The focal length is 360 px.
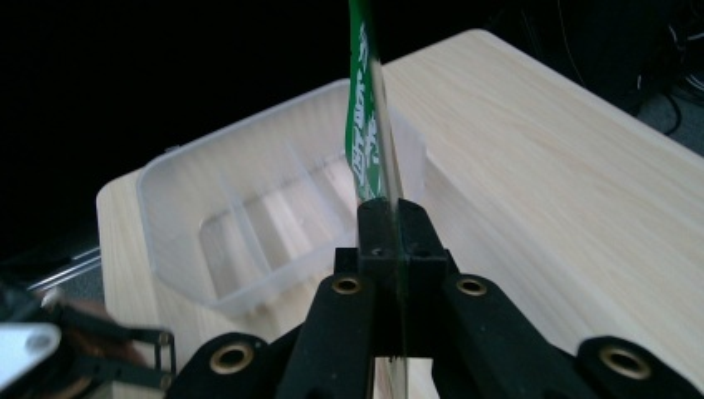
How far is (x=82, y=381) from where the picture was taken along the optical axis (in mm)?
177

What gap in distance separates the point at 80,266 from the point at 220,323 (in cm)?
111.9

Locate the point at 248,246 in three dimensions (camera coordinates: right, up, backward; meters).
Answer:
(-0.106, -0.049, -0.372)

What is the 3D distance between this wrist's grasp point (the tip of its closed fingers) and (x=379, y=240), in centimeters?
2.9

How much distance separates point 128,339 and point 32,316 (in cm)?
4.4

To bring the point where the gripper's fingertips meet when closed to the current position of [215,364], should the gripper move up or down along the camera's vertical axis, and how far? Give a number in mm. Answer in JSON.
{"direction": "down", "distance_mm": 18}

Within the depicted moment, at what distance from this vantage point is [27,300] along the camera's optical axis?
0.585 feet

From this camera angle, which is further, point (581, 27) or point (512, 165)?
point (581, 27)

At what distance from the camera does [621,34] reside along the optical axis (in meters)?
1.093

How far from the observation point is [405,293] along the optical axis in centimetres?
7.6

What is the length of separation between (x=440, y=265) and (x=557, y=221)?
330 millimetres

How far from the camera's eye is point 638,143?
395mm

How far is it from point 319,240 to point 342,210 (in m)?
0.043

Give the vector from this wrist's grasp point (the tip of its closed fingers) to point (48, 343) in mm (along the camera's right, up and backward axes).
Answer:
(-155, -63, -61)

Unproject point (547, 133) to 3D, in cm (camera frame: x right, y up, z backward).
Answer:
(22.9, 7.7, -42.1)

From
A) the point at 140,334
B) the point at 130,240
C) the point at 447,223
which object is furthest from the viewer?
the point at 130,240

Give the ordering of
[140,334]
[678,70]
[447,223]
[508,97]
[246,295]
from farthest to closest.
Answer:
[678,70] → [508,97] → [447,223] → [246,295] → [140,334]

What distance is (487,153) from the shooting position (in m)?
0.413

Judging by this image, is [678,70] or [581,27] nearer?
[581,27]

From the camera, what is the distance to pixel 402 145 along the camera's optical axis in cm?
34.0

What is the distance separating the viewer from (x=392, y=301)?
3.05 inches

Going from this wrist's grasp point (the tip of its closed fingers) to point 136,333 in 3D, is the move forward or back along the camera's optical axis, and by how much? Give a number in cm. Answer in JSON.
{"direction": "forward", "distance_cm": 8.5}

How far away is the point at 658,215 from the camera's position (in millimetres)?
340

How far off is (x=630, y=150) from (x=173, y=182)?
479mm

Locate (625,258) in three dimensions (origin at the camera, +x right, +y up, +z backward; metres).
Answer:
(0.243, -0.052, -0.318)

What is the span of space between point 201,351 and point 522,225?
1.151 feet

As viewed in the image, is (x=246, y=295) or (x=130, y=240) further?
(x=130, y=240)
